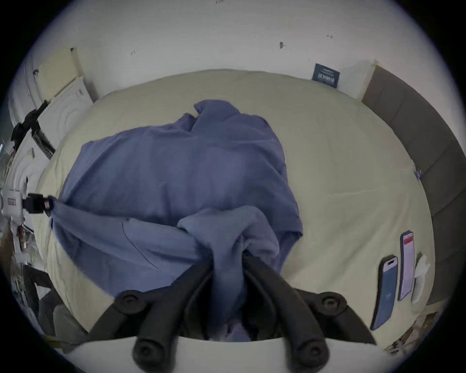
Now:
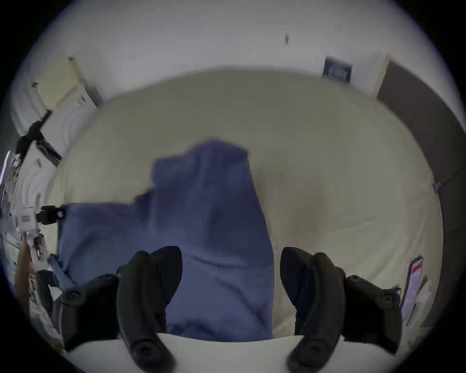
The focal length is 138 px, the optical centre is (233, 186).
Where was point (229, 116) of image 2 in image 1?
hidden
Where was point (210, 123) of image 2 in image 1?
hidden
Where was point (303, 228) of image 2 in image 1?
[296, 191]
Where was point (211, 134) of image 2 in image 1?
hidden
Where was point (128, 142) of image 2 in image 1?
hidden
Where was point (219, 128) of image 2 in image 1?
hidden
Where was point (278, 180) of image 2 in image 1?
hidden
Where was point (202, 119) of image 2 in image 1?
hidden
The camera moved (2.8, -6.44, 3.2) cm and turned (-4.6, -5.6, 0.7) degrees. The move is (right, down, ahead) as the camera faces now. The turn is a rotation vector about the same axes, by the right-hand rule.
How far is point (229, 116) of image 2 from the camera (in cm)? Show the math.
Match in image 1: hidden, so can't triangulate
Depth by eye ≈ 27.9 cm
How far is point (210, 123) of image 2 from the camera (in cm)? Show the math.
Match in image 1: hidden, so can't triangulate
Depth by eye ≈ 27.3 cm
